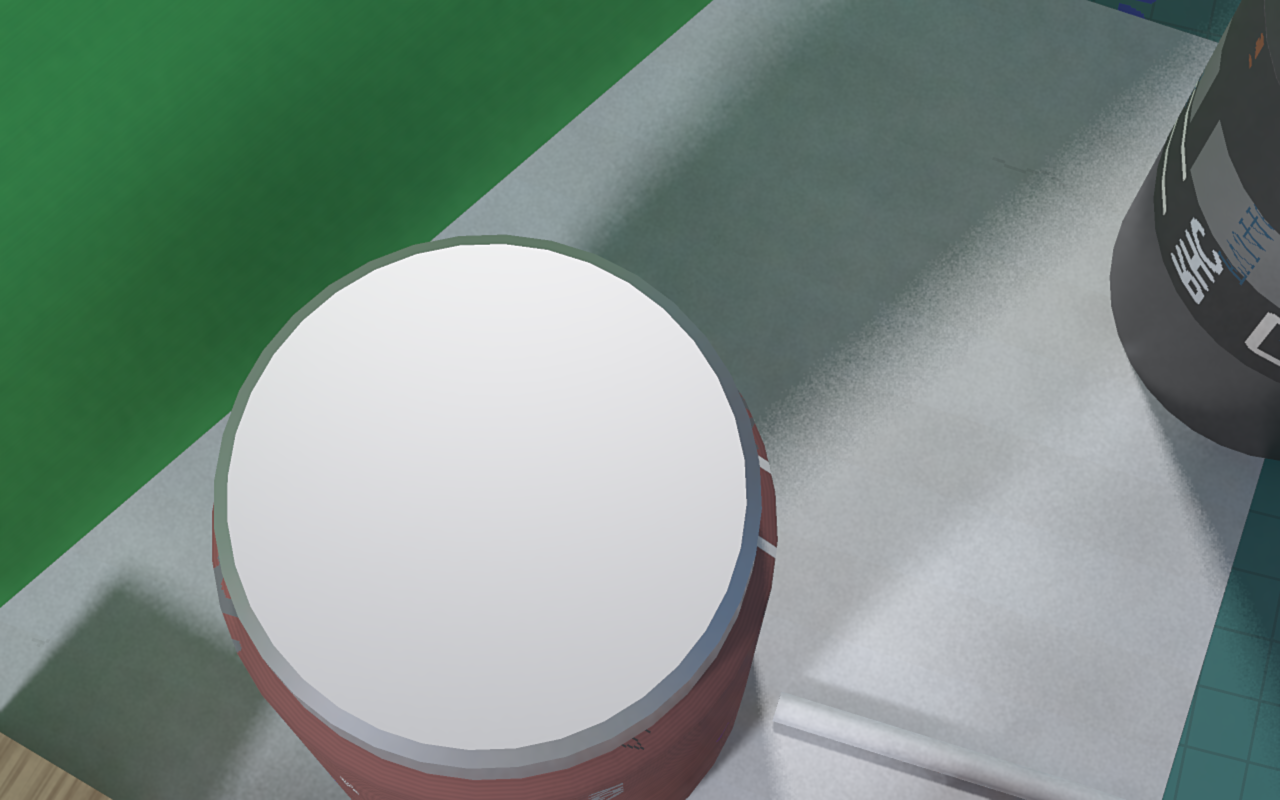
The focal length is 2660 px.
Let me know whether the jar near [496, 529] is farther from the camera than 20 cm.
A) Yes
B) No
A
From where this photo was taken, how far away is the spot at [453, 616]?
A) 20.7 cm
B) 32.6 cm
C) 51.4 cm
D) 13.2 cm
B
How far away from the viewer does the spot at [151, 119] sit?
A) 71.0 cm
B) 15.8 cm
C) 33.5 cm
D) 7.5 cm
C
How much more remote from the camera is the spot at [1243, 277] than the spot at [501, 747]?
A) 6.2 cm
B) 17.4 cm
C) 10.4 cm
A
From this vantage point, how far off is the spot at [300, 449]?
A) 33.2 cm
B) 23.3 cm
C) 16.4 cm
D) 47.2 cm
A
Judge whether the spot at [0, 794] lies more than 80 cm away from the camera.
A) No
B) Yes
A
